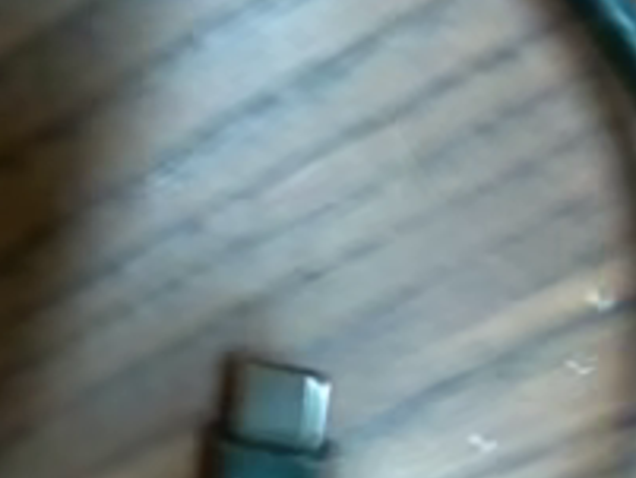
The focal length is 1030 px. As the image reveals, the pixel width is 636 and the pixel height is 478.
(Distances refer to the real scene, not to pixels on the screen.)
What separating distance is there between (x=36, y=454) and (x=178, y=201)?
0.028 meters

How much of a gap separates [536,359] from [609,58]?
0.031 meters

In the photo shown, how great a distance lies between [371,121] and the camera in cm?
10.0

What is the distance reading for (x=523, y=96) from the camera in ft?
0.343

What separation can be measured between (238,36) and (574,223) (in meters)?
0.040

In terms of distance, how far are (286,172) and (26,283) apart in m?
0.026

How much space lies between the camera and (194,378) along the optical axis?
0.100 m

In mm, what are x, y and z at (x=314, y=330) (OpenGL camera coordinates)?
(-1, -9, -103)

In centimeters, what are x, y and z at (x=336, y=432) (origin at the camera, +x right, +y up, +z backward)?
(0.2, -2.0, -10.7)

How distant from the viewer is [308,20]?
0.096m

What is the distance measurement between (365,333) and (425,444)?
15 millimetres

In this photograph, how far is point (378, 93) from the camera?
100 millimetres

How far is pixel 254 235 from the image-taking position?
0.325 ft

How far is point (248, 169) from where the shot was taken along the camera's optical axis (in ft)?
0.320

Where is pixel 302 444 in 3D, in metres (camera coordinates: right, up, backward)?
(-0.002, -0.021, -0.104)

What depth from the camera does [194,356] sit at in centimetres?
10.0

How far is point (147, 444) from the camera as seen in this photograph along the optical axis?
100mm
